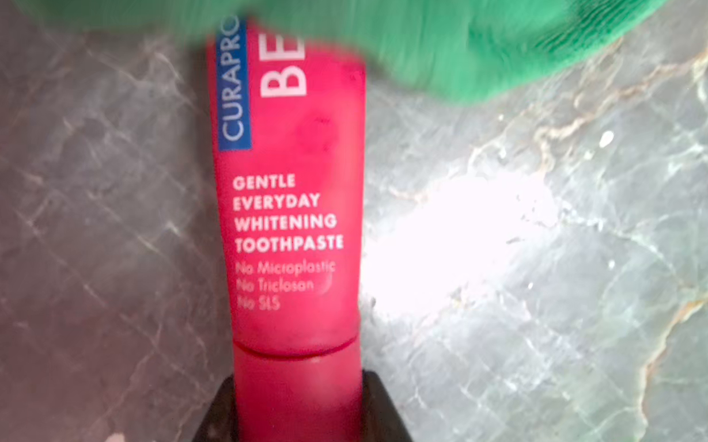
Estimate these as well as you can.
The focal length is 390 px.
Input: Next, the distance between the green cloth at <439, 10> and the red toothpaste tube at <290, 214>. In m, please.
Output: 0.055 m
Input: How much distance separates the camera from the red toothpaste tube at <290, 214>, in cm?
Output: 7.8 cm
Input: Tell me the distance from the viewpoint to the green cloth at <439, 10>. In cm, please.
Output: 8.7 cm
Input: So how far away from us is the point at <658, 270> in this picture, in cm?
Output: 13.0 cm
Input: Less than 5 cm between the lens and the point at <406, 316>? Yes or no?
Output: no
